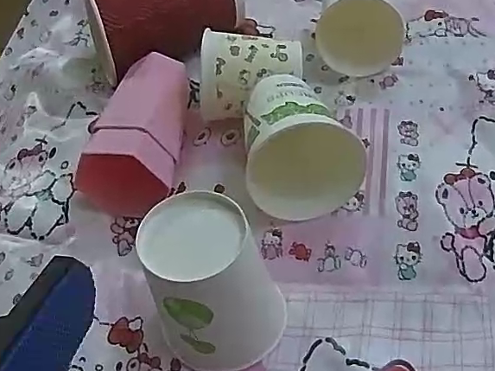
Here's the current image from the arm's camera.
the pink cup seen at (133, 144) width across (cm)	6.2
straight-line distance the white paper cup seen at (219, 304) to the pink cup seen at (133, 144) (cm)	13.7
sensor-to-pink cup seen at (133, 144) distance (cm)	32.0
